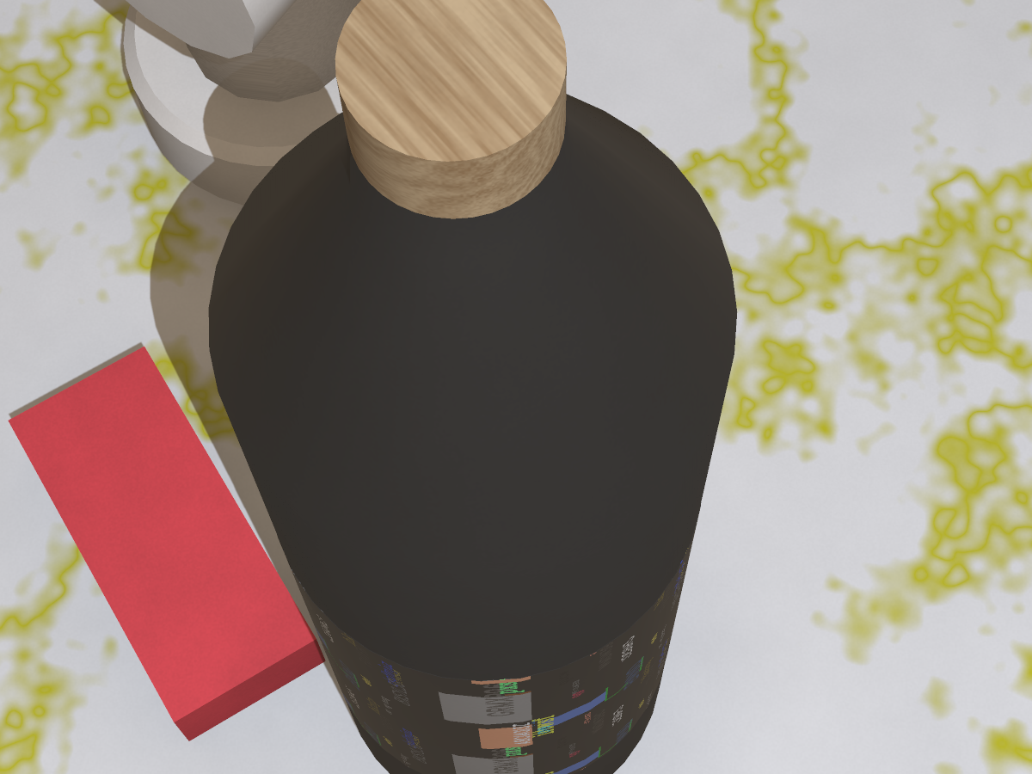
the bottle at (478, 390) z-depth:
0.288 m.
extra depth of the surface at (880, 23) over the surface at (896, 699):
0.081 m.
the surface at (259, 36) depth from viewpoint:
0.500 m.
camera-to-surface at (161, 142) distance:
0.588 m.
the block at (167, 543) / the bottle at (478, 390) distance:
0.263 m.
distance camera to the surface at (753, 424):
0.567 m.
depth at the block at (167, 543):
0.532 m.
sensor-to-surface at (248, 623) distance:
0.523 m.
